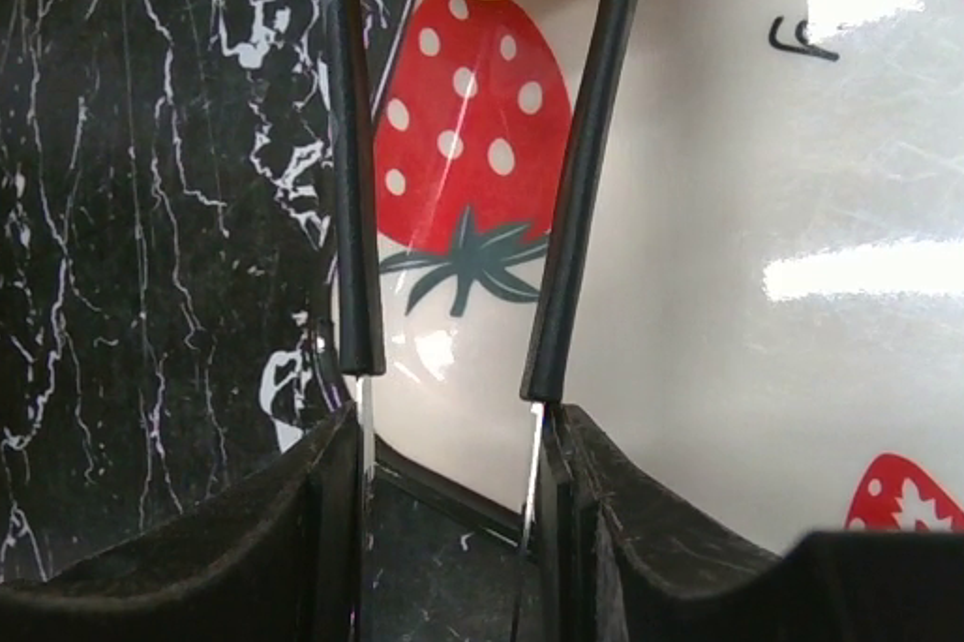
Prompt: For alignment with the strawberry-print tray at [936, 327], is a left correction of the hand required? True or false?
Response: false

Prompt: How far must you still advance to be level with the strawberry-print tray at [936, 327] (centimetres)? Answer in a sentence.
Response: Ignoring sideways offset, the strawberry-print tray at [936, 327] is ahead of the fingertips along the approach axis by 1.8 centimetres.

